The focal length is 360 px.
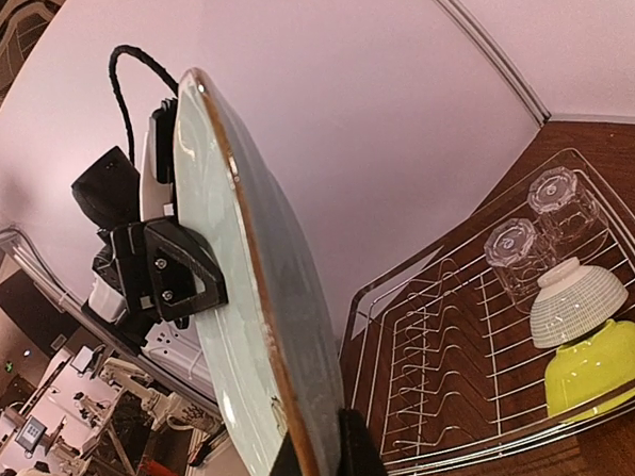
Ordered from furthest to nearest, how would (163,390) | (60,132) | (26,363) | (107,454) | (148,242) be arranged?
(26,363) > (107,454) > (163,390) > (60,132) > (148,242)

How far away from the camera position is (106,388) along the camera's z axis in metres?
3.404

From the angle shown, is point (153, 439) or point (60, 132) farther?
point (153, 439)

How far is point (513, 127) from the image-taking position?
26.72 inches

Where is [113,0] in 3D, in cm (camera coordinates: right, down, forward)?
(-41.0, -47.1, 53.3)

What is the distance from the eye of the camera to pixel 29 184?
60.5 centimetres

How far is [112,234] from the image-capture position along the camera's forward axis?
21.7 cm

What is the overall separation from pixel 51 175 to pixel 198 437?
0.828 m

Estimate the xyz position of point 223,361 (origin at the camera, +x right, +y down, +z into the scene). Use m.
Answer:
(-0.057, 0.074, 0.203)

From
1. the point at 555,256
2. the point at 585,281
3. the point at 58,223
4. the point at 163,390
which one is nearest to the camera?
the point at 585,281

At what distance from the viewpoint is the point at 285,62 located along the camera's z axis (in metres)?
0.612

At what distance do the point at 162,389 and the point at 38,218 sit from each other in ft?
3.137

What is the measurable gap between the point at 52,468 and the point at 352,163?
3.440m

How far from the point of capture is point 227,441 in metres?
0.810

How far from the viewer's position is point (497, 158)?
690 millimetres

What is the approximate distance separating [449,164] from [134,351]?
67.2 centimetres

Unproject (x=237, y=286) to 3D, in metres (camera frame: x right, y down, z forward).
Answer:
(-0.043, 0.026, 0.189)

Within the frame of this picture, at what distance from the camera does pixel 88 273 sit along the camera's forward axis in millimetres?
670

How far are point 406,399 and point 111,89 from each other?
0.742 metres

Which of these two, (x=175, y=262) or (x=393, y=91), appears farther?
(x=393, y=91)

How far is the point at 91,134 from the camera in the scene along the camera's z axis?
59.9 cm

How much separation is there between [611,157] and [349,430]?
1.936ft

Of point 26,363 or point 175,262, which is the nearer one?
point 175,262
